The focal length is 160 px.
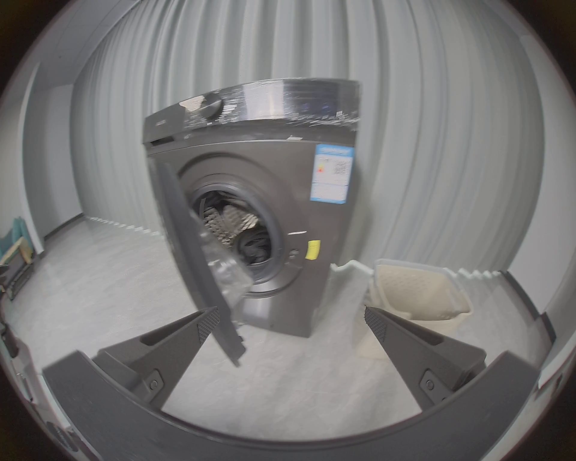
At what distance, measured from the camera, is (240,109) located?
254mm

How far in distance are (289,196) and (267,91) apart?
0.717 ft

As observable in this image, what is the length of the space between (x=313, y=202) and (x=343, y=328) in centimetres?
64.5

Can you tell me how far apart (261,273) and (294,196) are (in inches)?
10.29

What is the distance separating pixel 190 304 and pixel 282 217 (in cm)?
74.0

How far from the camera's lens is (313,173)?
290 mm

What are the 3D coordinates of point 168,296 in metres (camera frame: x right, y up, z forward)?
(-0.686, -0.380, 0.715)

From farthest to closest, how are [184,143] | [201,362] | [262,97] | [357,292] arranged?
[357,292], [201,362], [184,143], [262,97]

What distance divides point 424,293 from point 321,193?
2.334 feet

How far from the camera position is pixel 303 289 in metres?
0.440

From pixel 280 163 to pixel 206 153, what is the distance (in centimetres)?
18.3

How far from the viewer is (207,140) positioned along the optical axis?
29.8cm

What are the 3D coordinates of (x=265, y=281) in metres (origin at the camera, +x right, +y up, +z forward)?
(-0.067, -0.157, 0.466)

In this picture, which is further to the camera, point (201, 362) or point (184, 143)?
point (201, 362)

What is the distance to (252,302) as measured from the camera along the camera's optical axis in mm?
529

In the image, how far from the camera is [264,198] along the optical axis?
0.348 m

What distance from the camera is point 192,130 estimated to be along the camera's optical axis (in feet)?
0.938

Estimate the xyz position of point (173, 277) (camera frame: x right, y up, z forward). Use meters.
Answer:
(-0.742, -0.306, 0.849)

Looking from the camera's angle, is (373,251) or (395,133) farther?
(373,251)

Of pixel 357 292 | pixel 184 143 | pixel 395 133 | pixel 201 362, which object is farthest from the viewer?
pixel 357 292

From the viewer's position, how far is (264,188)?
0.336 metres

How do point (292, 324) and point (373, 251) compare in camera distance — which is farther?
point (373, 251)

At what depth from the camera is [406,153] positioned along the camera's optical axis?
0.653m
